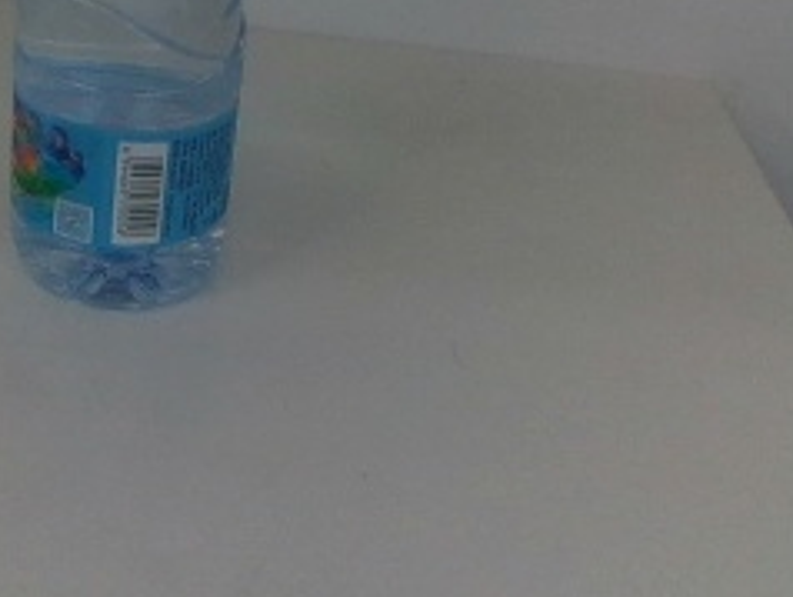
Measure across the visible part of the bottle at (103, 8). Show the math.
Real size: about 6.4 cm
Opposite edges: (17, 3), (240, 16)
Apparent size = sqrt((240 - 17)^2 + (16 - 3)^2) = 223 px
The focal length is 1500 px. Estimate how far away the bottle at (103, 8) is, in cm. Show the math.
Distance = focal length * real size / apparent size = 1500 * 6.4 / 223 = 43.0 cm
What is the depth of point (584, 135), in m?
0.61
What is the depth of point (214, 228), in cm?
46.4
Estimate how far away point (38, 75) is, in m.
0.43
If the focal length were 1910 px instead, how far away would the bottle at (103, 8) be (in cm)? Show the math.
Distance = focal length * real size / apparent size = 1910 * 6.4 / 223 = 54.8 cm
